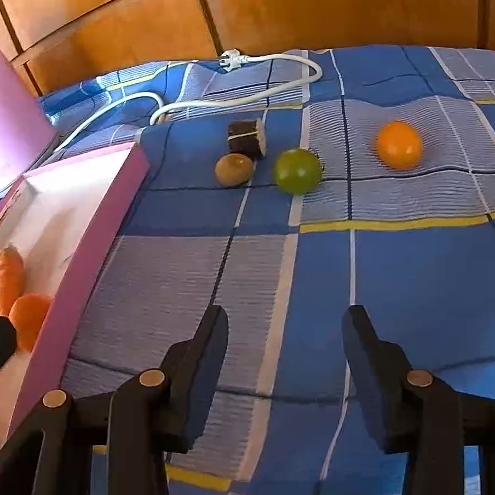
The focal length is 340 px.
Q: Would pushing the green fruit at (296, 168) toward the orange fruit at (399, 143) send it rightward in this image?
A. yes B. no
A: A. yes
Q: If you number the objects in this photo along a horizontal line so that the orange fruit at (399, 143) gets a larger number than the green fruit at (296, 168), do you start counting from the left or right?
A. right B. left
A: B. left
